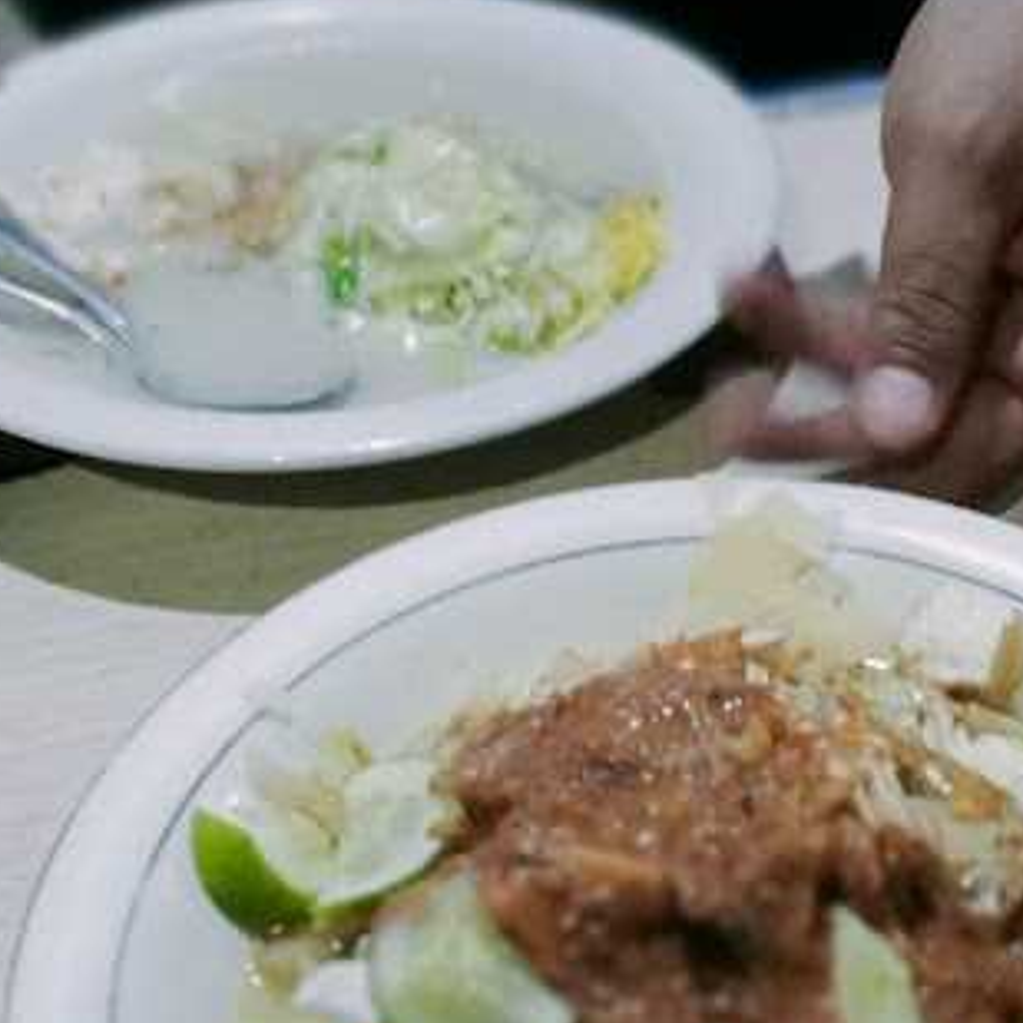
**Question:** Estimate depth: the lime wedge @ (312, 859).
**Answer:** 507 millimeters.

**Question:** Find the depth of pixel (140, 249).
**Answer:** 713 millimeters.

**Question:** Which is closer: pixel (650, 773), pixel (537, 71)?
**Answer:** Pixel (650, 773).

**Question:** Check whether the distance from the camera to pixel (302, 796) exceeds 700 millimeters.
**Answer:** No.

**Question:** In the actual world, the lime wedge @ (312, 859) is how far from pixel (302, 796)?
**Answer:** 16 millimeters.

